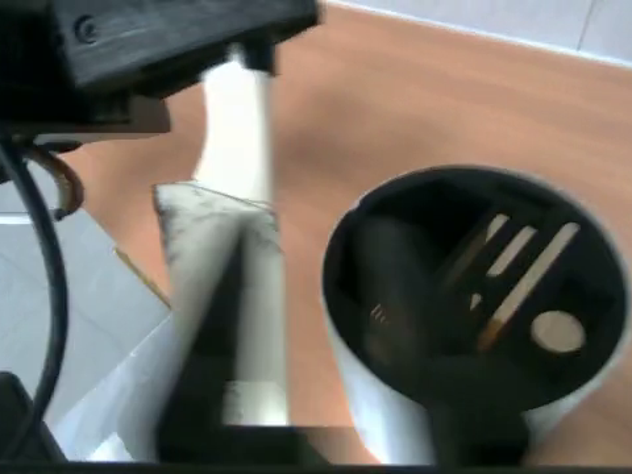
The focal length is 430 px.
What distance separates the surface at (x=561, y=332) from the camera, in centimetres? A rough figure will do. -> About 20 centimetres.
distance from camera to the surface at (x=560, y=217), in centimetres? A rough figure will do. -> About 24 centimetres.
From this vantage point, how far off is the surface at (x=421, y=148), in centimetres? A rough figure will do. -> About 59 centimetres.
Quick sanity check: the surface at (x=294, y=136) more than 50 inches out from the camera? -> Nope.
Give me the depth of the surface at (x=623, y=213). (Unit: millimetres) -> About 473 millimetres.
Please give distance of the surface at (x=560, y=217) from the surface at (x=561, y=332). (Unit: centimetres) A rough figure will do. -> About 6 centimetres.
